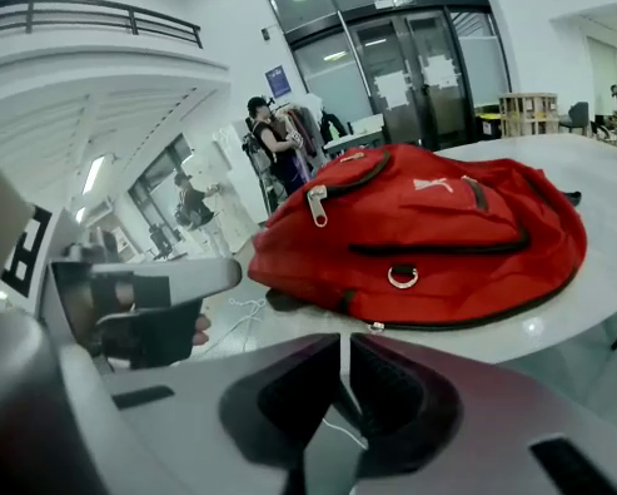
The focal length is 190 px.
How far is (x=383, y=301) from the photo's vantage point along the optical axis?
18.1 centimetres

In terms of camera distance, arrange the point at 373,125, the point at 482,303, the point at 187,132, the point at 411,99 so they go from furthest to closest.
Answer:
the point at 187,132 → the point at 411,99 → the point at 373,125 → the point at 482,303

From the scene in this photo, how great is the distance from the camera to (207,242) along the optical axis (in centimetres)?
316.1

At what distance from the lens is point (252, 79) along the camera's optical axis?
91.04 inches

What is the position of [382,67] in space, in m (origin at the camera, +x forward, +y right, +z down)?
(2.051, 1.004, -2.768)

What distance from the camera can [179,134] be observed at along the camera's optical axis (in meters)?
3.114

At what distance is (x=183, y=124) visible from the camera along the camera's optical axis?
2.893 meters

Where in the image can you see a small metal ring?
(403, 277)

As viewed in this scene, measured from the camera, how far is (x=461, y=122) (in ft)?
7.099

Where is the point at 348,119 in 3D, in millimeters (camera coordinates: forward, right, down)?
(2635, 581, -2059)

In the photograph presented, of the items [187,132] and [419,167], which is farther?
[187,132]

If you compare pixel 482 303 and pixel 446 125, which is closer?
pixel 482 303

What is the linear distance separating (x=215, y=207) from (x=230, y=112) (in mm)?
1634

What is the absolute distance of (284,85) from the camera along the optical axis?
2301mm

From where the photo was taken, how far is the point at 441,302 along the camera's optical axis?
15.2cm

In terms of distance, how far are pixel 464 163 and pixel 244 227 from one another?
3.520 m

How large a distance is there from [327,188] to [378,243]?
0.079 metres

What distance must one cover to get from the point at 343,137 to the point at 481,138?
2573 mm
